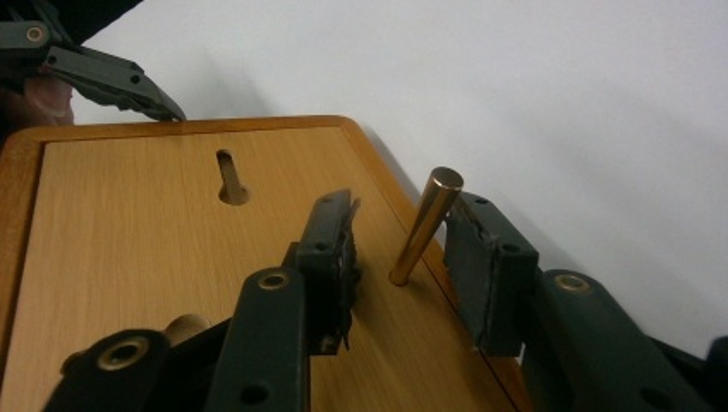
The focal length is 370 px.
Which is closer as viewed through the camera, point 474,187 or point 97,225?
point 97,225

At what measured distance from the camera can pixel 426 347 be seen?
0.09 m

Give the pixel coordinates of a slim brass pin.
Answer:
(424, 225)

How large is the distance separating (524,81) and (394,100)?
2.35 inches

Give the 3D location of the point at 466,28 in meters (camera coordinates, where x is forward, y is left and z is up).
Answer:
(0.191, -0.053, 0.091)

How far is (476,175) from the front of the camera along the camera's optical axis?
0.488 ft

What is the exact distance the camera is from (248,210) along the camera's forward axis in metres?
0.11

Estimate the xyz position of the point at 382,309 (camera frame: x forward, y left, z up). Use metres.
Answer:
(0.097, -0.005, -0.027)

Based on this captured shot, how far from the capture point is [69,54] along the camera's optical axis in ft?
0.41

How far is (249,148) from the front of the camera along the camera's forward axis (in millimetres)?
137

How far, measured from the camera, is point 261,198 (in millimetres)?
116

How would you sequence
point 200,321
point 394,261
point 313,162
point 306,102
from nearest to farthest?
point 200,321 < point 394,261 < point 313,162 < point 306,102

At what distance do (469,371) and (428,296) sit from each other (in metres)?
0.02

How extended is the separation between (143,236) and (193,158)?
3.6 cm

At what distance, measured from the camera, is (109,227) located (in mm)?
96

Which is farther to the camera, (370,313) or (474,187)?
(474,187)

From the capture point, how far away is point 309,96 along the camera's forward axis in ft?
0.69
